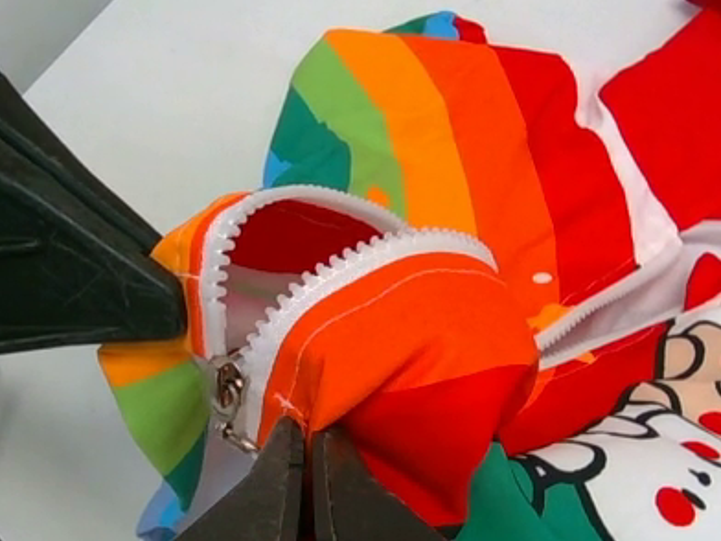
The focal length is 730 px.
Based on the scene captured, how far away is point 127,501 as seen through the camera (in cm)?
37.6

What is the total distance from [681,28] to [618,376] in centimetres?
22.8

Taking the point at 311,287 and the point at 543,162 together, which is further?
the point at 543,162

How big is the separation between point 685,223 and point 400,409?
268 millimetres

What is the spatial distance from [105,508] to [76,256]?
0.863 feet

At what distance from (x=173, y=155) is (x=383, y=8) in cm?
18.3

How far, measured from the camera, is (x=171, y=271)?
0.17m

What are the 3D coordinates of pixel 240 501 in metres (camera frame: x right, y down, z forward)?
(-0.017, 0.032, 0.096)

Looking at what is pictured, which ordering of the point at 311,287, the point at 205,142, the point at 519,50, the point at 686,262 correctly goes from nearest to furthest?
the point at 311,287
the point at 686,262
the point at 519,50
the point at 205,142

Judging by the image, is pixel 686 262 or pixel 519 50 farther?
pixel 519 50

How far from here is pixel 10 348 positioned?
170mm

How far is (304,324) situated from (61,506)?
31.0 cm

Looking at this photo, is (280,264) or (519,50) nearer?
(280,264)

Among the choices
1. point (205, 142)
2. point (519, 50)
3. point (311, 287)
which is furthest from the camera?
point (205, 142)

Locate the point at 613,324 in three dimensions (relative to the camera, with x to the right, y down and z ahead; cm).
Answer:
(11.5, 2.5, 33.6)

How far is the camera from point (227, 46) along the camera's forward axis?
571 mm

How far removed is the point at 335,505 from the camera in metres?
0.10

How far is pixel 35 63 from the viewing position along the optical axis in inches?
27.86

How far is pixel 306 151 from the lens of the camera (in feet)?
1.35

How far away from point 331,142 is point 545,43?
15.6 centimetres

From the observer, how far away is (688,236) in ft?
1.17

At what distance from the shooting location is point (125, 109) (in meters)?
0.57

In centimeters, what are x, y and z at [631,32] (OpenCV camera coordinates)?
(15.8, -13.9, 44.3)
